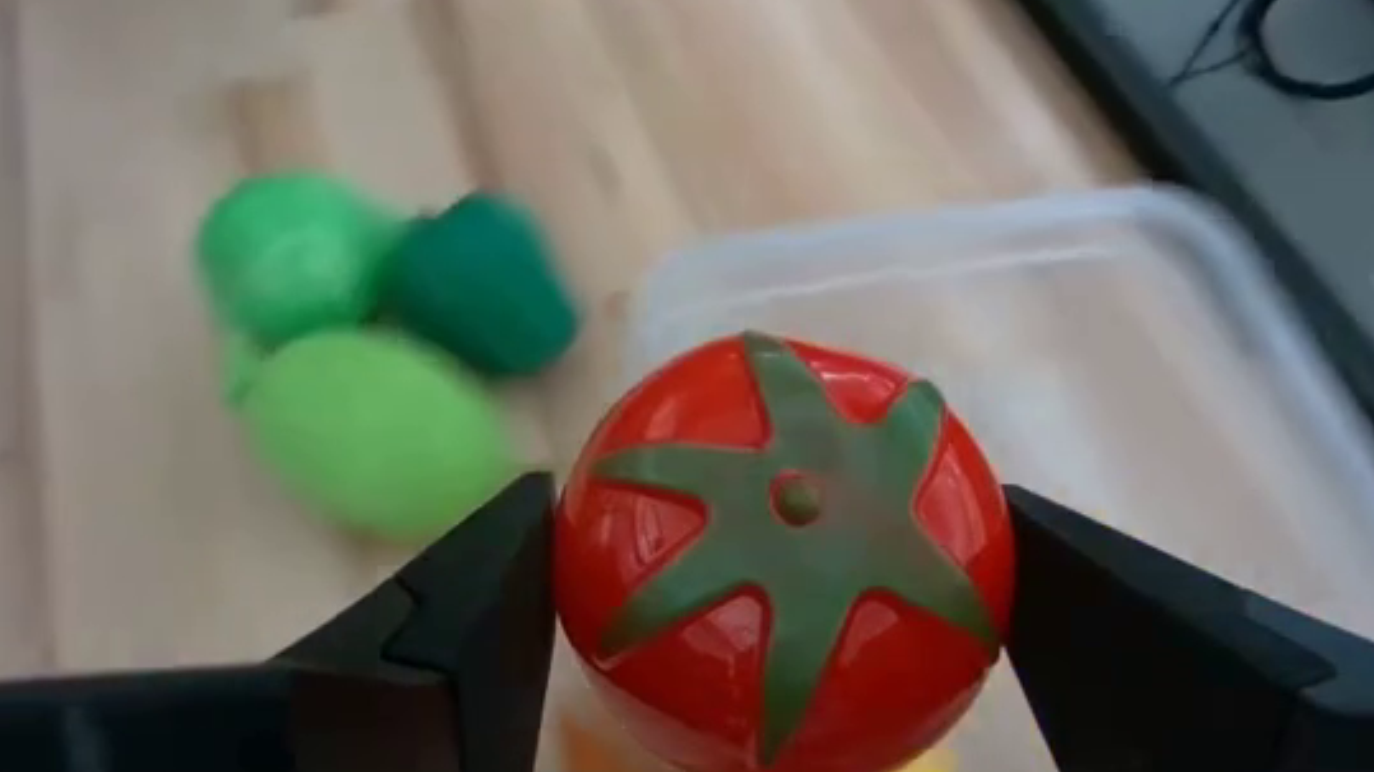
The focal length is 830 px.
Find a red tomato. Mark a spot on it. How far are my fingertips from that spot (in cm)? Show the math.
Where the fingertips would meet: at (778, 521), depth ≈ 10.9 cm
Red tomato: at (778, 561), depth ≈ 8.4 cm
Forward = object depth - fingertip depth = 8.4 - 10.9 = -2.5 cm
Right of the fingertips ≈ -0.2 cm
Down from the fingertips ≈ 0.0 cm
Distance = √(forward² + right² + down²) = √((-2.5)² + (-0.2)² + 0.0²) = 2.5 cm
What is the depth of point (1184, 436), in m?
0.27
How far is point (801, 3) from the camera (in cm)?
35.3
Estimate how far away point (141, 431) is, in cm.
23.7
